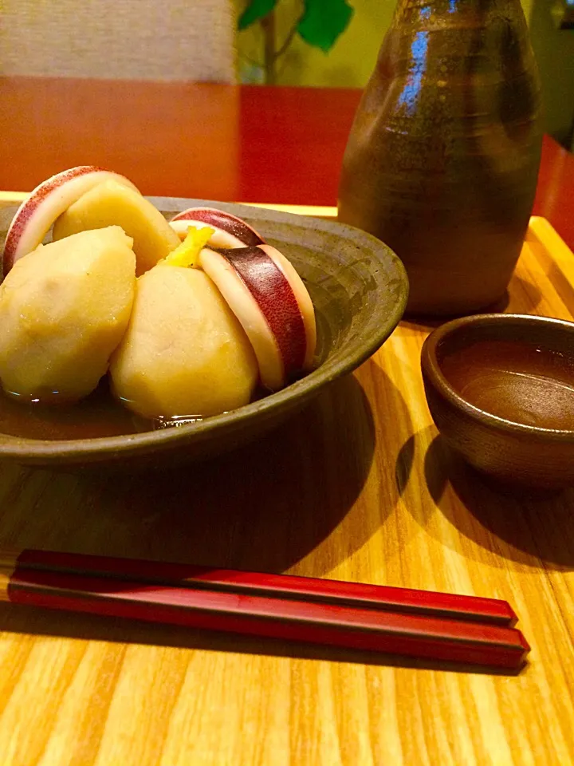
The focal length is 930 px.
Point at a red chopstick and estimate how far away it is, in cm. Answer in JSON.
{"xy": [271, 586], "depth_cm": 26.0}
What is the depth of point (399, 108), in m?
0.38
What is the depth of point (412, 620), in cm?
25.6
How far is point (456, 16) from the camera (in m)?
0.36
